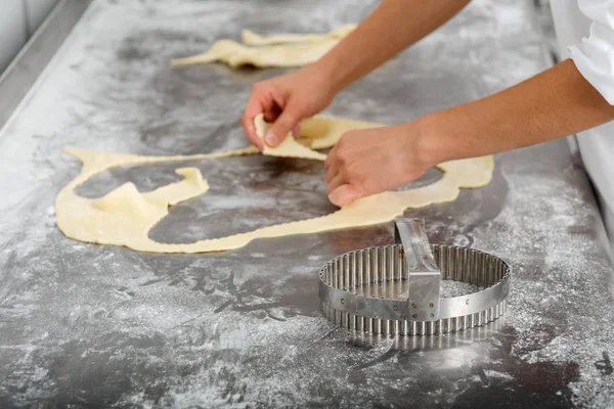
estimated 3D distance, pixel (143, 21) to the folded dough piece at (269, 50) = 0.29m.
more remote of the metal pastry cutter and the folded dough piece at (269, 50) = The folded dough piece.
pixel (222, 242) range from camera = 1.42m.
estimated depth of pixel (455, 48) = 2.07m.
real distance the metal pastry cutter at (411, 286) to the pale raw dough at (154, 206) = 0.40m.
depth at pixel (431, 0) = 1.64m.
